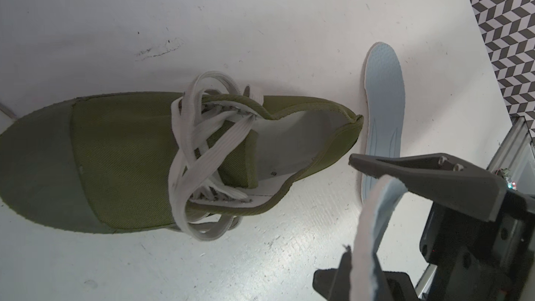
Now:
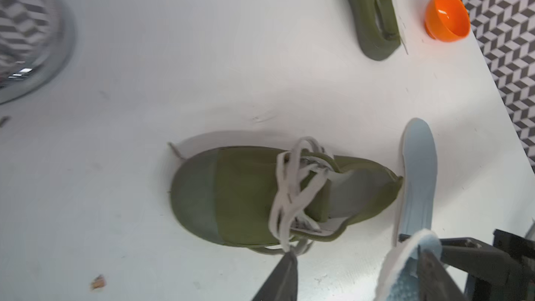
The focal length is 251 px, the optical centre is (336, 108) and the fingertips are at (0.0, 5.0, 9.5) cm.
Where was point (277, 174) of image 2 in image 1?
[174, 131]
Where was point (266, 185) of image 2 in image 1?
[161, 147]
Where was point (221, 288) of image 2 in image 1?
[130, 282]
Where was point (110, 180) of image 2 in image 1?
out of view
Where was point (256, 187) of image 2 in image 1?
[147, 152]
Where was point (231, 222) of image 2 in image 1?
[114, 204]
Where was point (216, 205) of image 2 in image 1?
[84, 183]
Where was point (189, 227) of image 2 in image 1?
[41, 220]
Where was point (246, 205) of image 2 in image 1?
[135, 179]
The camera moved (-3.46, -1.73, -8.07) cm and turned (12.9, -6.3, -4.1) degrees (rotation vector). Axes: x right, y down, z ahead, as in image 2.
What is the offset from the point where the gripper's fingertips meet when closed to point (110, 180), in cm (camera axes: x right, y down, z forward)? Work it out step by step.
Match in image 1: out of view, so can't triangulate
Depth by eye ~ 22.8 cm
Right of the camera ~ -20.7 cm
Down from the camera ~ 6.2 cm
Offset = (right, down, depth) - fingertips = (-20.7, 6.2, 22.8) - (0.0, 5.0, 9.5) = (-20.7, 1.2, 13.3) cm
Would the fingertips close on that exact spot? no
